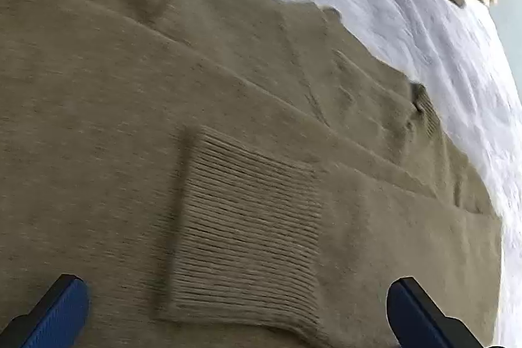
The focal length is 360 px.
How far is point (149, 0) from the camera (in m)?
0.158
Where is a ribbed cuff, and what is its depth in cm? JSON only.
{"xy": [243, 264], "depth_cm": 15.6}
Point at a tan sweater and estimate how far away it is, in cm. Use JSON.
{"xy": [172, 138], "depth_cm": 15.3}
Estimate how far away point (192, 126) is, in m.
0.159
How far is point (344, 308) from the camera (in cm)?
18.2
